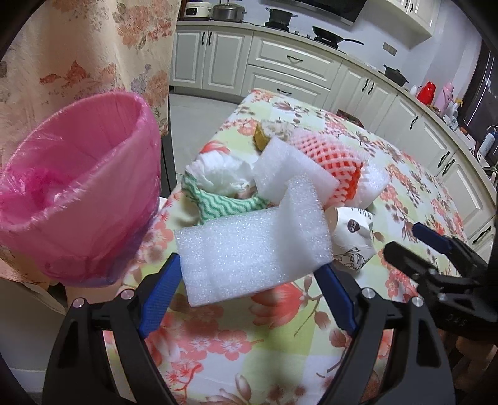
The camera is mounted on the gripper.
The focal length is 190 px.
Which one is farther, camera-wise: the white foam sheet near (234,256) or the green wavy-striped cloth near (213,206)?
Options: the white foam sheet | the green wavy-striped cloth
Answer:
the green wavy-striped cloth
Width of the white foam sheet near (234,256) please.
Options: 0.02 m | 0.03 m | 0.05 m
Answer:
0.05 m
